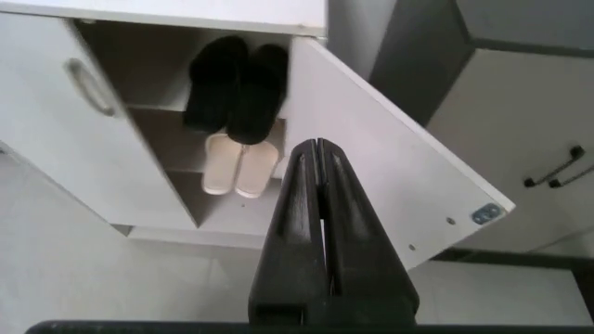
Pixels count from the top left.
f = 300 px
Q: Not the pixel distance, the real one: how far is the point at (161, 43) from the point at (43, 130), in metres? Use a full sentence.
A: The distance from the point at (161, 43) to the point at (43, 130) is 0.272 metres.
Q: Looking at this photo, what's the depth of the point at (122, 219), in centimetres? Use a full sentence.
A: The camera is separated from the point at (122, 219) by 90.9 centimetres.
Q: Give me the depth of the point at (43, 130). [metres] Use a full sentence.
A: The point at (43, 130) lies at roughly 0.555 metres from the camera.
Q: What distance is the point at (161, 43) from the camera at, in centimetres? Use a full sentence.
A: In camera coordinates, the point at (161, 43) has a depth of 60.8 centimetres.
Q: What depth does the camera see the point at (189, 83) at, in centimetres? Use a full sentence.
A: In this image, the depth of the point at (189, 83) is roughly 59.2 centimetres.
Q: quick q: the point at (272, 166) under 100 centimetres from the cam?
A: yes
